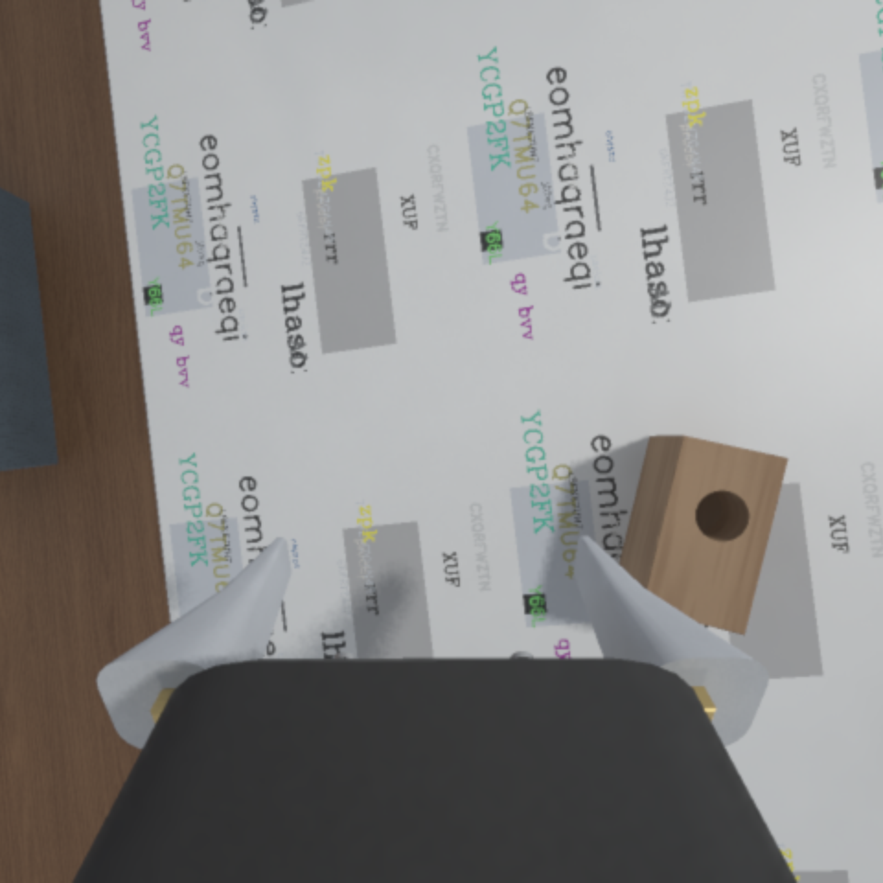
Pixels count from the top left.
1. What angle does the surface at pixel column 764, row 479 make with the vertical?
90 degrees
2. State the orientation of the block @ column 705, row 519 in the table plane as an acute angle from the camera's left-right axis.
77 degrees
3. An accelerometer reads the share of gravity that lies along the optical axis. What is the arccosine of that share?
5 degrees
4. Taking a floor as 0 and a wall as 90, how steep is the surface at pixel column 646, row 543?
89 degrees
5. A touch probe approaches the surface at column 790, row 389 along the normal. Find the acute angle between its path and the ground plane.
90 degrees
